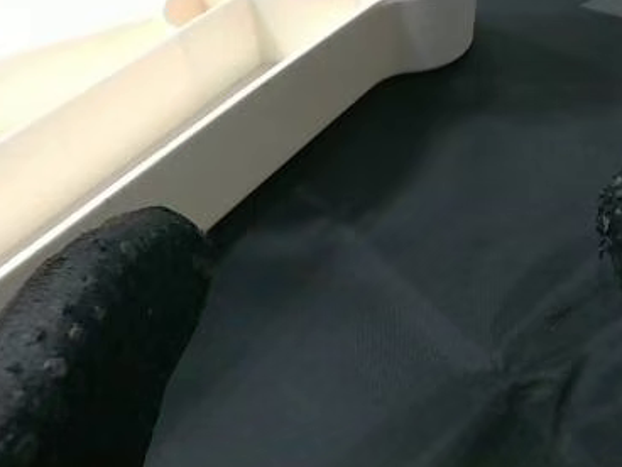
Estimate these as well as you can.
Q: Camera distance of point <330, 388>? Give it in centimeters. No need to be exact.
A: 17 cm from the camera.
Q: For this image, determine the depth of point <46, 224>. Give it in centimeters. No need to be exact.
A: 21 cm.
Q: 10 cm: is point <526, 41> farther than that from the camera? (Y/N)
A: Y.
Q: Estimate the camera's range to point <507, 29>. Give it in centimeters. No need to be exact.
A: Point <507, 29> sits about 28 cm away.
